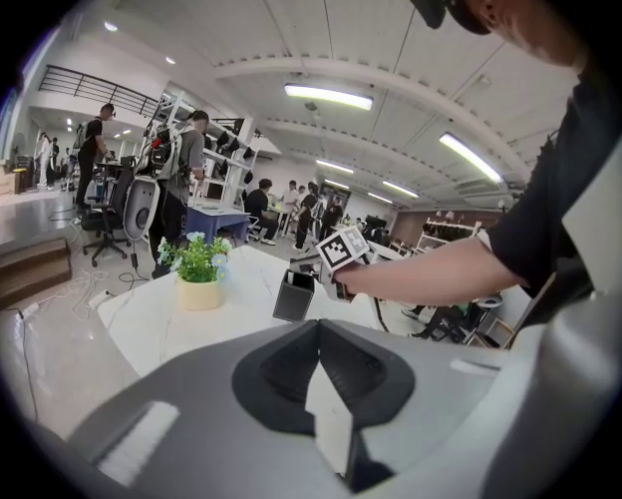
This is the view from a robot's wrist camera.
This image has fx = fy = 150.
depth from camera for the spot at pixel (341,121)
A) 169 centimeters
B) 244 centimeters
B
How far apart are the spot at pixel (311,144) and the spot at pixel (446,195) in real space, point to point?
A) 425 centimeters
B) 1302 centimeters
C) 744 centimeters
A
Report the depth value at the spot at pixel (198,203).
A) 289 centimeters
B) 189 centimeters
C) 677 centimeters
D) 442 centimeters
B
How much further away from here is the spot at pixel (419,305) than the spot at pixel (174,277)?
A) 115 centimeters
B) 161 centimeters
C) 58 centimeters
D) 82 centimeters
B
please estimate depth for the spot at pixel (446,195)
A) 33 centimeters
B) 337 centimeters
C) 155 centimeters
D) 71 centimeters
B
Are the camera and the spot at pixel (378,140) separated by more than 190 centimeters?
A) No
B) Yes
B
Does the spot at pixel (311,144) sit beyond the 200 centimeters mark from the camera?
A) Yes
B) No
A
